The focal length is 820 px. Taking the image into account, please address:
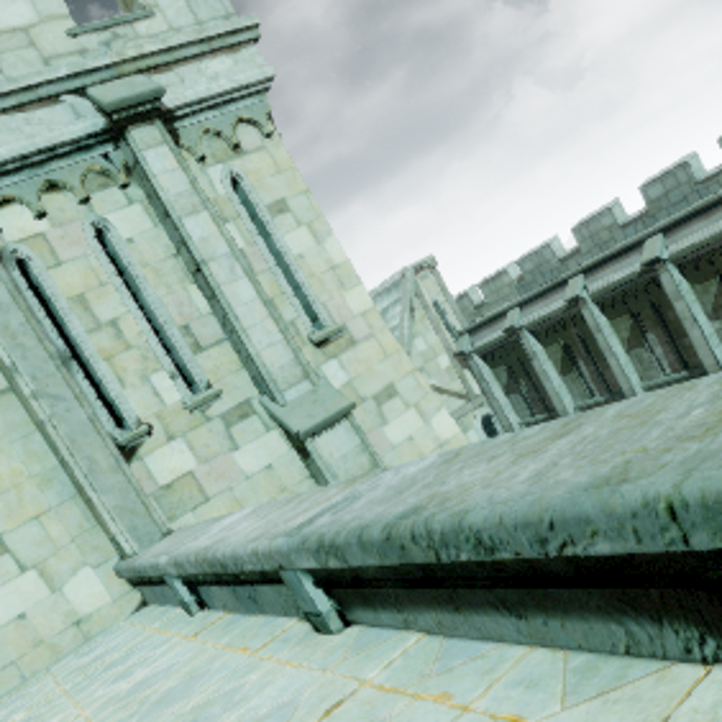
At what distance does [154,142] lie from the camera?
1077 cm

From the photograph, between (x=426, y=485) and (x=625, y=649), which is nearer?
(x=625, y=649)

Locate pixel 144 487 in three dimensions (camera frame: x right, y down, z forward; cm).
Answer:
(-250, 155, 999)

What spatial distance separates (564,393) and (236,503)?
2170 centimetres

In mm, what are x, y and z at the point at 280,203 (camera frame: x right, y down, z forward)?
(-1023, -2092, 11620)

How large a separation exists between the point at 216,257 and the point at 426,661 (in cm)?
818

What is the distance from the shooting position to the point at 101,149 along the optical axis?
10736 mm

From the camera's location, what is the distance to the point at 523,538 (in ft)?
7.46

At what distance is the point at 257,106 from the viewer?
38.6ft

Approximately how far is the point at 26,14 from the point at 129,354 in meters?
4.17

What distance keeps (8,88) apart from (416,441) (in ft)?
21.1

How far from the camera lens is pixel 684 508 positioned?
1.69m

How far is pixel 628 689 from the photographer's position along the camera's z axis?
7.00ft

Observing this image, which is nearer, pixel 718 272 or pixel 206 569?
pixel 206 569

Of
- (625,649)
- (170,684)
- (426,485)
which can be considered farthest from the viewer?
(170,684)

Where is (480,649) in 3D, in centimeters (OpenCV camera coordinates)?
(46, 109, 298)

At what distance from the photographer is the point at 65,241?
1037 cm

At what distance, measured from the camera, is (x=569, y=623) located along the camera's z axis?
249cm

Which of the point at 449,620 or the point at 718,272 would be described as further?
the point at 718,272

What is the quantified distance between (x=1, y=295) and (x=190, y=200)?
101 inches

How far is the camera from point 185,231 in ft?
34.8

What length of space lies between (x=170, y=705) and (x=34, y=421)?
5.67 metres

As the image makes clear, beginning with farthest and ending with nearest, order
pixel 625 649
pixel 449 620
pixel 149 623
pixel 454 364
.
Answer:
pixel 454 364, pixel 149 623, pixel 449 620, pixel 625 649
